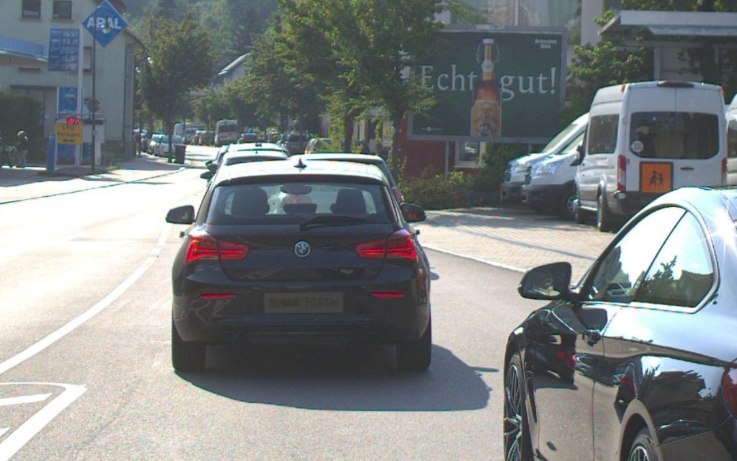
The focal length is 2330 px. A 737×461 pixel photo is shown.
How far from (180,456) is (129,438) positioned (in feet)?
2.19

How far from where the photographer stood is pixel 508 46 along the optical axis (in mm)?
56857

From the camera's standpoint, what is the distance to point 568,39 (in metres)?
56.8

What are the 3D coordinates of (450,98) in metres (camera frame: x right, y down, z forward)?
(2.00, -3.20, 56.94)

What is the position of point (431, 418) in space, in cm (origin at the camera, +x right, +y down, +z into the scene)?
(36, 107, 1336)

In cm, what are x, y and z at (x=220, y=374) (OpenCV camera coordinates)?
(-99, 96, 1560)

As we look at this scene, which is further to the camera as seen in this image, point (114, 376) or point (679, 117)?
point (679, 117)

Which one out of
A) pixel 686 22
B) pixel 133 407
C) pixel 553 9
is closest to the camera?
pixel 133 407

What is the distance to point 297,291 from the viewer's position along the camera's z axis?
48.1 ft

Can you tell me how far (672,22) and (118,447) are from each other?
42.6 metres

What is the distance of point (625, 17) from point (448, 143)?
229 inches

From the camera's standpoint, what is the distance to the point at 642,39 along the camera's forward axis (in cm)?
5838

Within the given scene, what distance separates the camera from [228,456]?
38.4 ft

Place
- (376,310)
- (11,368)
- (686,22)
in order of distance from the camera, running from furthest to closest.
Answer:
(686,22)
(11,368)
(376,310)

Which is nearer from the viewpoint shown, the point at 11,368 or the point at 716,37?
the point at 11,368

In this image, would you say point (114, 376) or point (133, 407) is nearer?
point (133, 407)

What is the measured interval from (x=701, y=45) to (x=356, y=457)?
46.1m

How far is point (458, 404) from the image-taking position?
46.1 ft

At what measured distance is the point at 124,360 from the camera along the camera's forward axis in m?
16.9

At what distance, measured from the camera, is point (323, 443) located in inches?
476

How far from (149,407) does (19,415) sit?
860 mm

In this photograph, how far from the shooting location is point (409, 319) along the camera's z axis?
15.0 metres

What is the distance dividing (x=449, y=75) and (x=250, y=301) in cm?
4232
